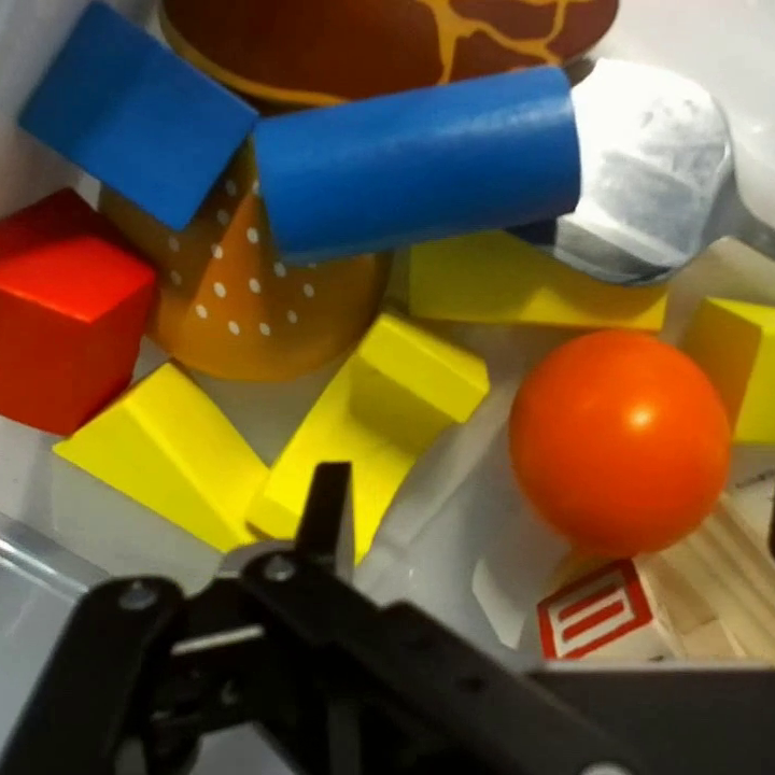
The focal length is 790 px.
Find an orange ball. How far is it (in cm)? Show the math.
Position in the image: (621, 441)
Edge pixels: (540, 362), (699, 521)
Apparent span = sqrt((699 - 540)^2 + (521 - 362)^2) = 225 px
Real span: about 4.8 cm
Depth = focal length * real span / apparent span = 790 * 4.8 / 225 = 16.9 cm
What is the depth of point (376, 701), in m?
0.089
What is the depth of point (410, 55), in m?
0.161
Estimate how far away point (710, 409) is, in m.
0.166
